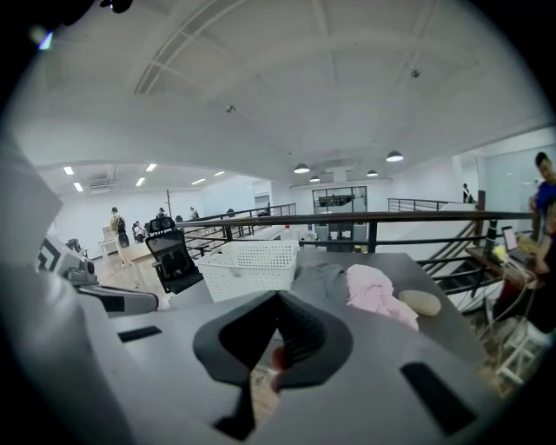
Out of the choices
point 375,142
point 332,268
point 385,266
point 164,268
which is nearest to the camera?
point 332,268

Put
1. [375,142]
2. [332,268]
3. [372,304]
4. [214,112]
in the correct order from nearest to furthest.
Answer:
[372,304] < [332,268] < [214,112] < [375,142]

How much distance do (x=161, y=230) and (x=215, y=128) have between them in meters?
2.63

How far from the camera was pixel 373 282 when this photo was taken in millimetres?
317

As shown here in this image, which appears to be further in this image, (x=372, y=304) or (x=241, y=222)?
(x=241, y=222)

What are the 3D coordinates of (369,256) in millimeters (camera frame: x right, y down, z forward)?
(599, 208, 760)

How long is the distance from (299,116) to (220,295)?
4.26 meters

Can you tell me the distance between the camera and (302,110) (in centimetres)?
280.6

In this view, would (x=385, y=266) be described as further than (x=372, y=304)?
Yes

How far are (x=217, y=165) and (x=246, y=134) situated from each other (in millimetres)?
1431

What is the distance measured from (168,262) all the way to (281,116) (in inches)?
161.94

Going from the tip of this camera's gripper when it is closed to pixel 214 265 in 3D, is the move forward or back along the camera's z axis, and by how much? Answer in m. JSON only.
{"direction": "forward", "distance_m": 0.287}

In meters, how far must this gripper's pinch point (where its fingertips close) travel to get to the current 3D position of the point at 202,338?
0.07

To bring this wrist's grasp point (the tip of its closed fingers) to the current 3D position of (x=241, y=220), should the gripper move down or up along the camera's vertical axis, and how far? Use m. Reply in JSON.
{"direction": "up", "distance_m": 0.105}

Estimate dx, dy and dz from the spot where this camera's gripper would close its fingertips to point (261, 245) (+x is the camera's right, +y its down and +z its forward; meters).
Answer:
(-0.075, 0.043, 0.508)

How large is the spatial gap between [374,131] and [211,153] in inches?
196.88

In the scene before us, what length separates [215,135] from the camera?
8.534 feet

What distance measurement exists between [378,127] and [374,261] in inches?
188.12

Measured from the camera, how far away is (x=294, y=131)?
12.008 feet

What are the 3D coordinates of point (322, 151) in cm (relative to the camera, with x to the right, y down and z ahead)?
(180.3, -306.4, 489.6)

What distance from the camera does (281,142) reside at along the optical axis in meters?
4.20

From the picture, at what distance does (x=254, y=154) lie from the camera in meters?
3.92

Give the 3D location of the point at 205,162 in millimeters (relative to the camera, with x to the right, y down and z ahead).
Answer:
(-1673, -1416, 2588)

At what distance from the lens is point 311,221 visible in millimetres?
1021

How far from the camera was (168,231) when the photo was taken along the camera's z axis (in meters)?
1.47

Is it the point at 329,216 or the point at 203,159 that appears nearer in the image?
the point at 329,216

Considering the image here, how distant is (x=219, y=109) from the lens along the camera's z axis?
242.5 centimetres
